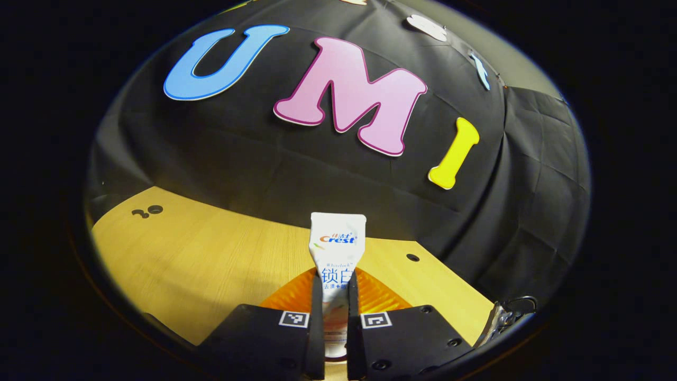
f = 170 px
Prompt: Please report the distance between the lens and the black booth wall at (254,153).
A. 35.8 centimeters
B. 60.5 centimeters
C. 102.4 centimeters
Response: A

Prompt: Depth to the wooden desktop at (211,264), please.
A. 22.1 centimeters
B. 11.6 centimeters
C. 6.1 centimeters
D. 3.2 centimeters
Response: A

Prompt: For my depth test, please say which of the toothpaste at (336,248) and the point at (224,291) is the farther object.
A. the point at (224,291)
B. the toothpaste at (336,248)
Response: A

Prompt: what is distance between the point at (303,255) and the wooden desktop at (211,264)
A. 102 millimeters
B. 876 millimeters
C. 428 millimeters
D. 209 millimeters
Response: D

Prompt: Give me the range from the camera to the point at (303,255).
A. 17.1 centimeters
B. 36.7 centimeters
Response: B

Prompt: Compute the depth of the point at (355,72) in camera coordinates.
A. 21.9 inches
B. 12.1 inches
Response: B

